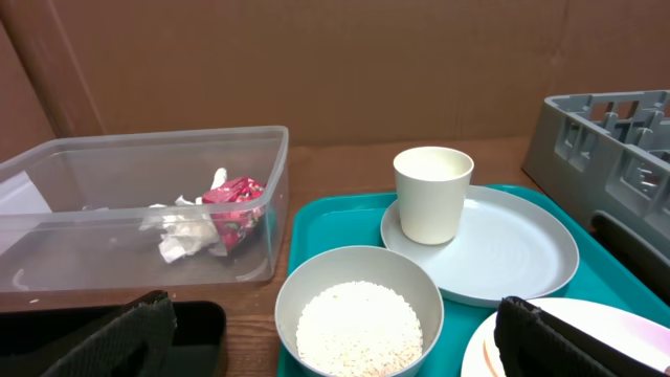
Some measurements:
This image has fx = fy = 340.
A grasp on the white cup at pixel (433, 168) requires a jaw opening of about 6.3 cm.
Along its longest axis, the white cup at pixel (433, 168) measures 10.1 cm.
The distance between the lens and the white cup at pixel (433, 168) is 36.0 cm.
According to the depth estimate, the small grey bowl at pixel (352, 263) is 30.0 cm from the camera.
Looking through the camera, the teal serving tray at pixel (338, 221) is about 41.0 cm away.
